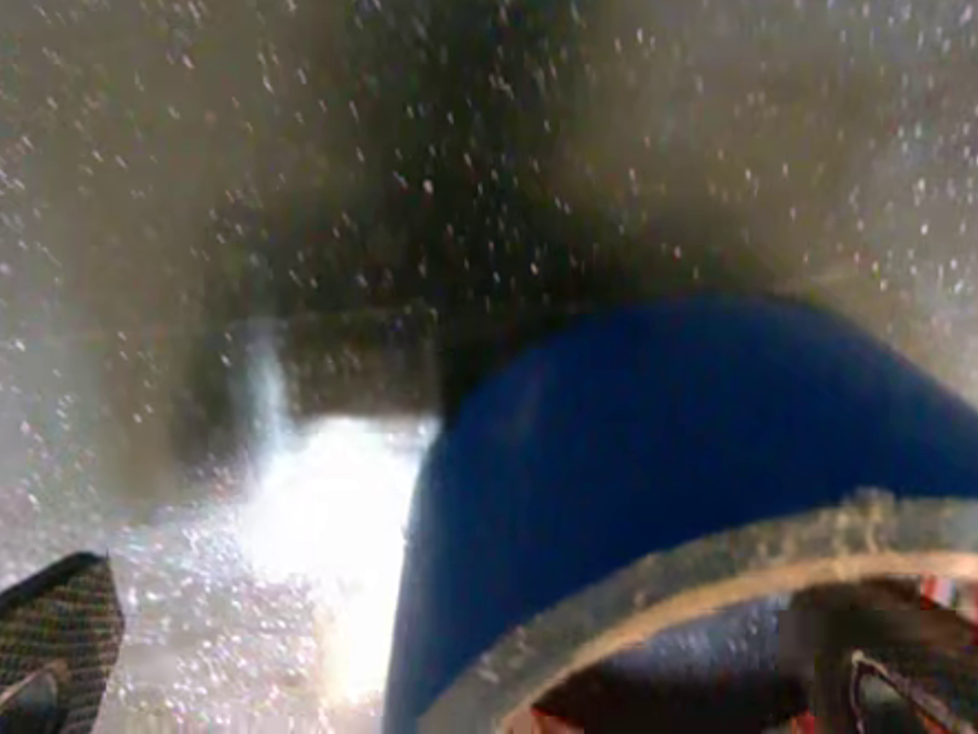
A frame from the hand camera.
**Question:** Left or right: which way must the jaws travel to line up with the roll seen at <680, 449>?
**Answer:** Right

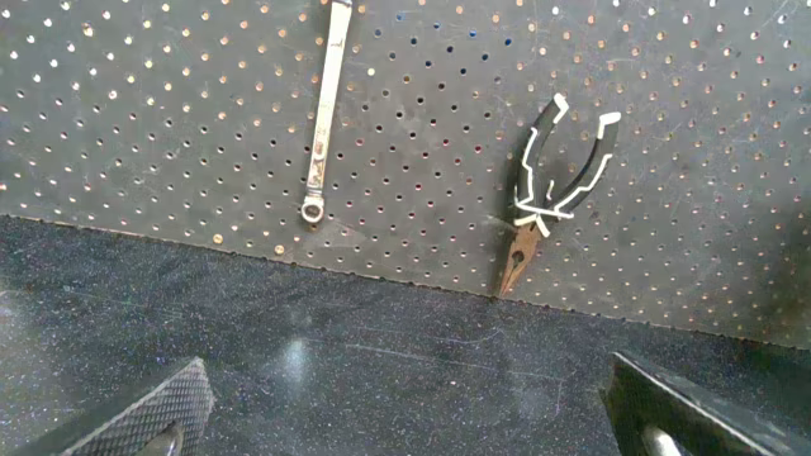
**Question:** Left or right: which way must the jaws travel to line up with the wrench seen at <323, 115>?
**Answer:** Left

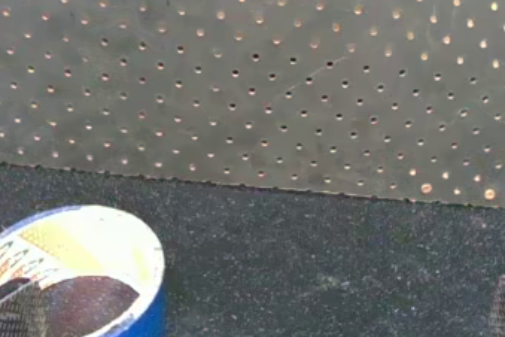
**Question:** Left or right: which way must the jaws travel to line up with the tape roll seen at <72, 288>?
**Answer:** Left

